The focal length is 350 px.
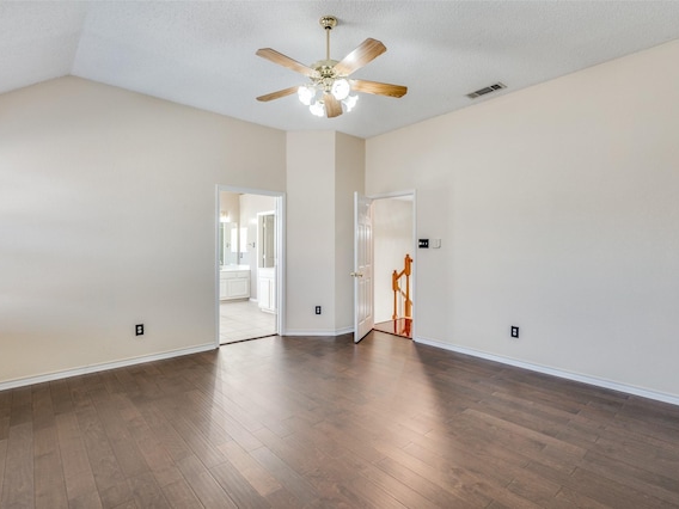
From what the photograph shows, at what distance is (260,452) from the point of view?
225 centimetres

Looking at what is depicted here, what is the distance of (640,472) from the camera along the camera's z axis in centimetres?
213

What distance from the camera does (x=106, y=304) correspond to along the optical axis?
364 cm

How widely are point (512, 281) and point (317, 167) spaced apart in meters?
3.03

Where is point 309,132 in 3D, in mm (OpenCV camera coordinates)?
(-461, -1827, 5150)

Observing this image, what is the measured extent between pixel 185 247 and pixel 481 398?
3604mm

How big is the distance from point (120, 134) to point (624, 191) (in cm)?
508

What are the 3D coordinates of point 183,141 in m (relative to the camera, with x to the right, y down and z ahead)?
(-1.91, -1.38, 4.17)

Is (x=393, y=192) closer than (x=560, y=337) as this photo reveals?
No

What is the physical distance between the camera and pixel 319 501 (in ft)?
6.00

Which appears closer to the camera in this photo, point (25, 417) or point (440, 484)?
point (440, 484)

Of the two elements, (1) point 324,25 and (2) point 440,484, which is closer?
(2) point 440,484

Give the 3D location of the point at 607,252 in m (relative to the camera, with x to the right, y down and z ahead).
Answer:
(2.51, -0.02, 3.35)

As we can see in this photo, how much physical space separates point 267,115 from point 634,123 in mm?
3869

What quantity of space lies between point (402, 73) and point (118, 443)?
392 centimetres

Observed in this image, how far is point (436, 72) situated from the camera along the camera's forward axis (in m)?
3.46

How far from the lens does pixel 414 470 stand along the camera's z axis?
2.11 meters

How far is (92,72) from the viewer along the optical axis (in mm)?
3345

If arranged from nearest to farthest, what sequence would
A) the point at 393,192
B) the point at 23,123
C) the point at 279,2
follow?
1. the point at 279,2
2. the point at 23,123
3. the point at 393,192

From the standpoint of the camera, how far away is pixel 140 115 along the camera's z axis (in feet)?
12.6

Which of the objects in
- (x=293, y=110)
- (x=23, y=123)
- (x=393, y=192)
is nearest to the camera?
(x=23, y=123)

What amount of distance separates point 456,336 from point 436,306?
0.44m

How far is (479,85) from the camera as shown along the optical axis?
377cm
